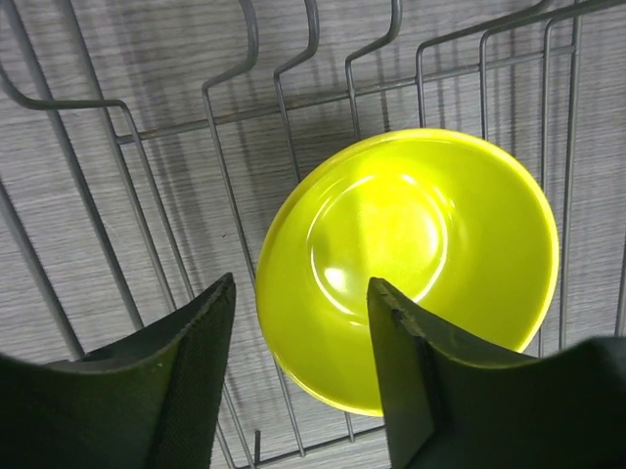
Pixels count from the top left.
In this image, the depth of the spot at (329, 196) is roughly 17 cm.
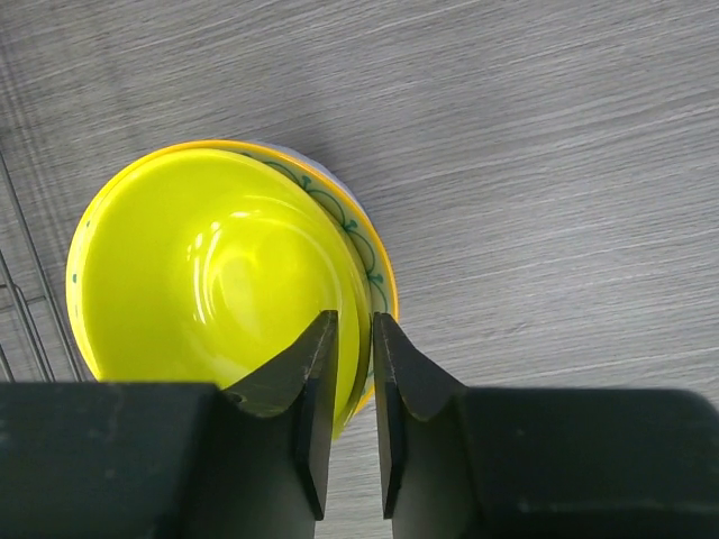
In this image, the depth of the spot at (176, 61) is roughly 27 cm.
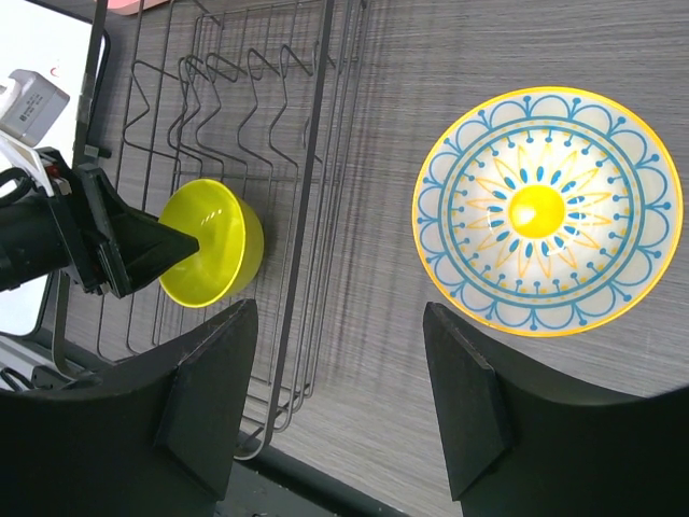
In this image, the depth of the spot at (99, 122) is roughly 55 cm.
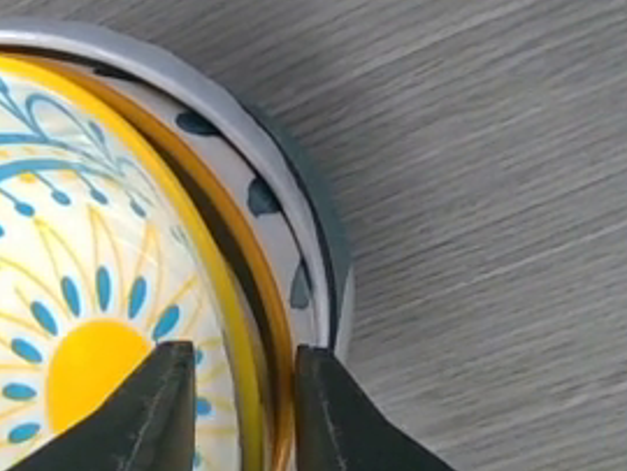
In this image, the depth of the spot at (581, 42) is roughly 24 cm.
